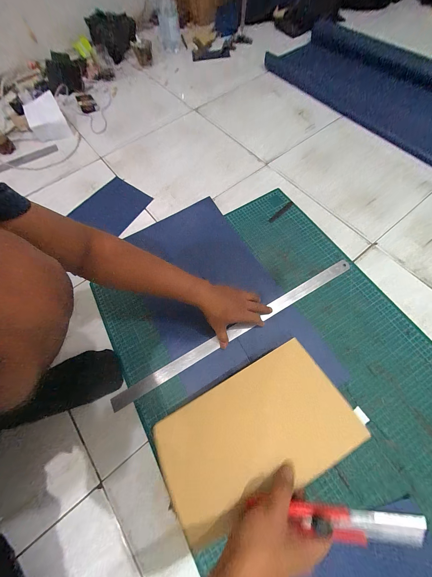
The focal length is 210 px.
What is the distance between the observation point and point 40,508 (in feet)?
1.250

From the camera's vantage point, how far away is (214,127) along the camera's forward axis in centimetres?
72.0

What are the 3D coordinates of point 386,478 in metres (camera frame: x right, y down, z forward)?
(0.294, 0.328, 0.367)

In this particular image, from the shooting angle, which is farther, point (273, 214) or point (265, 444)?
point (273, 214)

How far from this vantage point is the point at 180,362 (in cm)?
45.6

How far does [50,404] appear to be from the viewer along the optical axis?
40.4 centimetres

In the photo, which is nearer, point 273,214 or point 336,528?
point 336,528

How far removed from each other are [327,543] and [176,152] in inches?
35.30

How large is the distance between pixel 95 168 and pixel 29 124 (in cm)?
26.6

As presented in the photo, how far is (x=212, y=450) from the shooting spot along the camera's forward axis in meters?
0.345

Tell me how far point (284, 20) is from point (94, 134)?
100.9cm

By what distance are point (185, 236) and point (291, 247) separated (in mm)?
279

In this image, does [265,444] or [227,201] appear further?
[227,201]

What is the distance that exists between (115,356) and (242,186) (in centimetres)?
58.6

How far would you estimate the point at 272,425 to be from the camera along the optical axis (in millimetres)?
336

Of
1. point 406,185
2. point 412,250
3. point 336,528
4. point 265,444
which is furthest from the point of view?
point 406,185

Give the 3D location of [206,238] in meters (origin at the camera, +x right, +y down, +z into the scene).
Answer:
(-0.025, -0.133, 0.568)

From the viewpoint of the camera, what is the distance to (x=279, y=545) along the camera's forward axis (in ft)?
0.750

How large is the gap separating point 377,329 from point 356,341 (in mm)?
57

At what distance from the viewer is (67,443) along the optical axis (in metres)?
0.414

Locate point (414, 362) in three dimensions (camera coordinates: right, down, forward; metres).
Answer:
(0.409, 0.152, 0.437)

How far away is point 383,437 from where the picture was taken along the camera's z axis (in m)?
0.391

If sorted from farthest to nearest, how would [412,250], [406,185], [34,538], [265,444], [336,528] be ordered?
[406,185] > [412,250] > [34,538] > [265,444] > [336,528]
